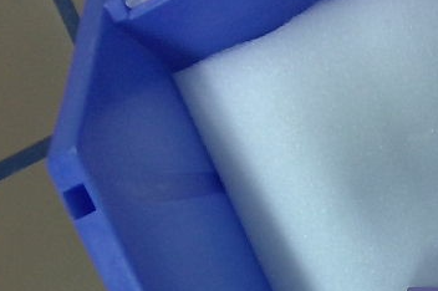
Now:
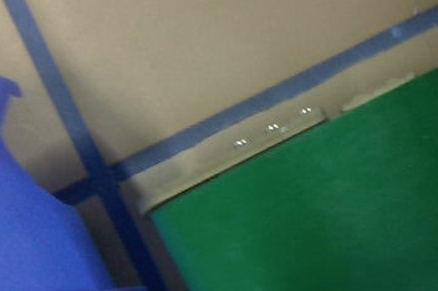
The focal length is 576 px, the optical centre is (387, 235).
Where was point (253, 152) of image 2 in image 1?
out of view
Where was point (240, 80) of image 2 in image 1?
out of view
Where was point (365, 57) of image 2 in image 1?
out of view
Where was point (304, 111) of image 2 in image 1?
out of view
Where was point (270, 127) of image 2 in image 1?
out of view
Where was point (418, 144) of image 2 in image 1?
out of view
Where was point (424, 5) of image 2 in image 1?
out of view
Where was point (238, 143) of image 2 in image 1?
out of view
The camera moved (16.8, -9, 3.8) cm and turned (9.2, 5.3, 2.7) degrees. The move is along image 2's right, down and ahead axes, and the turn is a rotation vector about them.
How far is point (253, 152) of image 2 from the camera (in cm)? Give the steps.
In image 1: out of view, so can't triangulate
Estimated depth ≈ 21.8 cm
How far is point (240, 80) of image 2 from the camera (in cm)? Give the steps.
In image 1: out of view, so can't triangulate
Estimated depth ≈ 29.0 cm
